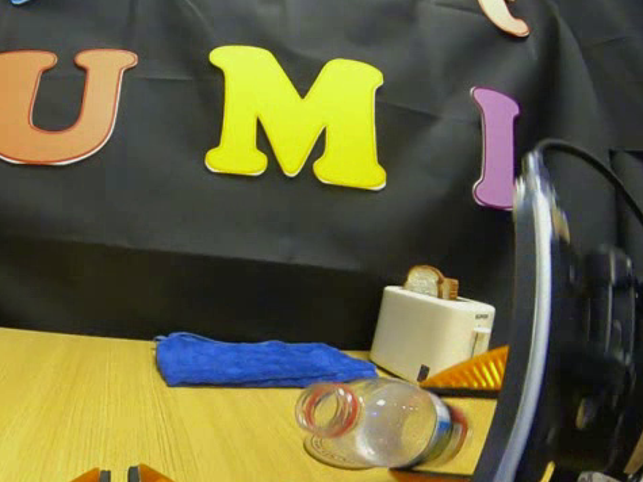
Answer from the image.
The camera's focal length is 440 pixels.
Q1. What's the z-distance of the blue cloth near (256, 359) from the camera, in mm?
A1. 609 mm.

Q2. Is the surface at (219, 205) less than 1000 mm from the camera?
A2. Yes.

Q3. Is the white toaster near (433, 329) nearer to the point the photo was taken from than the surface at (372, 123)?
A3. Yes.

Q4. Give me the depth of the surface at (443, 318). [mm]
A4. 638 mm.

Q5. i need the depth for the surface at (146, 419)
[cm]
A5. 39.0 cm.

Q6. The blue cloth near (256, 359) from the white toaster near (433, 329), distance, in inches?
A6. 11.0 in.

